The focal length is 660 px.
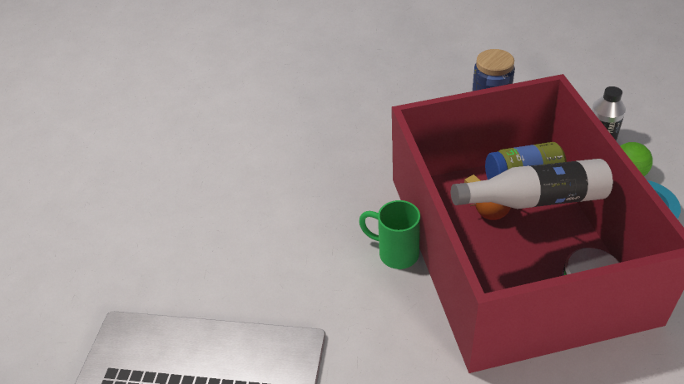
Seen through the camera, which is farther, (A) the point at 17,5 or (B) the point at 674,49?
(A) the point at 17,5

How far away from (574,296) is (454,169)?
40.9 cm

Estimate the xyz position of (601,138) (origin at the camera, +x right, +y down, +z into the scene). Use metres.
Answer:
(0.396, -0.082, 1.002)

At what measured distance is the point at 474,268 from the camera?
1044mm

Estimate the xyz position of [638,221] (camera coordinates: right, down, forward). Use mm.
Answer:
(427, 43, 944)

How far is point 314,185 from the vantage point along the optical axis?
1.203 m

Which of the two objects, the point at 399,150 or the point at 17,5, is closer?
the point at 399,150

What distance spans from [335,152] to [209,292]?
373 millimetres

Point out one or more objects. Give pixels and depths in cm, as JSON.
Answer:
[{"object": "bottle", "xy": [540, 185], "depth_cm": 91.8}, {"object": "mug", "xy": [393, 241], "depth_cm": 101.0}]

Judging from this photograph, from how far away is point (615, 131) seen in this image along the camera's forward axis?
1.182 m

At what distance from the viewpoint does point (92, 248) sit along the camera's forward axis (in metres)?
1.134

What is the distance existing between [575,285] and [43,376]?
755mm

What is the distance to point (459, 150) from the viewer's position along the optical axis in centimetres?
116.5

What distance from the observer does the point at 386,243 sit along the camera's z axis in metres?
1.022

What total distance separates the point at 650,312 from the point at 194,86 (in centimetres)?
100.0

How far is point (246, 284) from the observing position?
105.7 cm

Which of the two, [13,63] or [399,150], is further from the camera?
[13,63]

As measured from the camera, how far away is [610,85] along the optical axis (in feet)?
4.424
